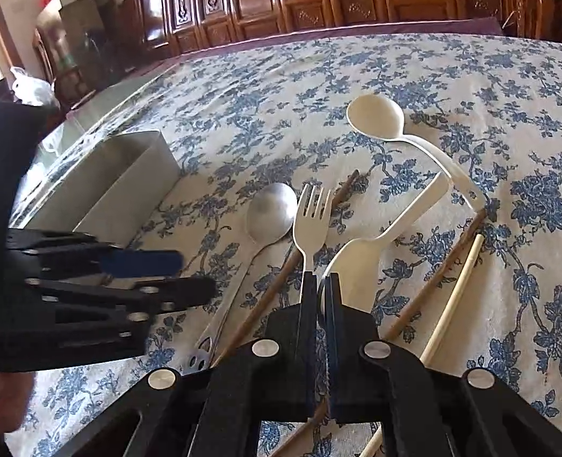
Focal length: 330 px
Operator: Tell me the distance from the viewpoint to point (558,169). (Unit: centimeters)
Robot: 20.1 cm.
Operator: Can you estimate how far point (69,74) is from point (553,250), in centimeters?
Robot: 215.3 cm.
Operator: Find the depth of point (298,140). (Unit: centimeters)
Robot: 33.6 cm.
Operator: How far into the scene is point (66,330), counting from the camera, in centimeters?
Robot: 10.7 cm.
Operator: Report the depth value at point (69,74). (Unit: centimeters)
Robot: 149.5 cm.
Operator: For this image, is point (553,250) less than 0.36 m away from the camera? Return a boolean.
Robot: True
